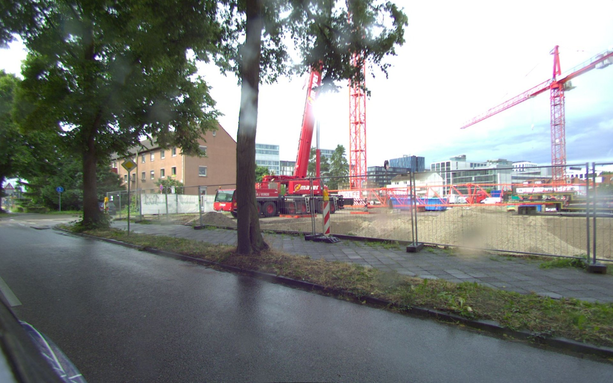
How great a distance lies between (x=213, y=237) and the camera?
475 inches

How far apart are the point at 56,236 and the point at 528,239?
24318 mm

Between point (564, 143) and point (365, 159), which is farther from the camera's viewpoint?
point (564, 143)

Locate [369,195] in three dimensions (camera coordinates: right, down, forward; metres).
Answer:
(8.92, 0.63, 41.71)

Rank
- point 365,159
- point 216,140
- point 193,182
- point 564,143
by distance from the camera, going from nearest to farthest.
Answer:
1. point 193,182
2. point 216,140
3. point 365,159
4. point 564,143

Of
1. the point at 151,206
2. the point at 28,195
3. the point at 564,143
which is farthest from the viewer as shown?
the point at 564,143

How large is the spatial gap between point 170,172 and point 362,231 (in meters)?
31.5

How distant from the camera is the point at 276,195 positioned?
11.6 meters

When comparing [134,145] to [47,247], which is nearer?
[47,247]

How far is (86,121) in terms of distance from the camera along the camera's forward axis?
1384 centimetres

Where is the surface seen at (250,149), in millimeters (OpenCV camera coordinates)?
(-1178, -917, 7312)

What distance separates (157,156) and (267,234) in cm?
4524

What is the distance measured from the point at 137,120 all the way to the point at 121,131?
169 centimetres

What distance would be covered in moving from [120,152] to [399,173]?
1465cm

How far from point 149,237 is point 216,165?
34.7 m

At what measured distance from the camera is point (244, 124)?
7.27 metres

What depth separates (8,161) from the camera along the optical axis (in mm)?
40303

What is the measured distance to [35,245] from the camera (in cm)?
1090

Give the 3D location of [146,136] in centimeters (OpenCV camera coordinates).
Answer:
(-857, -290, 1754)

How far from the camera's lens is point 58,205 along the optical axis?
125ft

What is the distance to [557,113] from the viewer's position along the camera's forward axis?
73741 mm

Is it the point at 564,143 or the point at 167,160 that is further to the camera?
the point at 564,143

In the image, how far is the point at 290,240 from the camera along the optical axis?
10.5 m
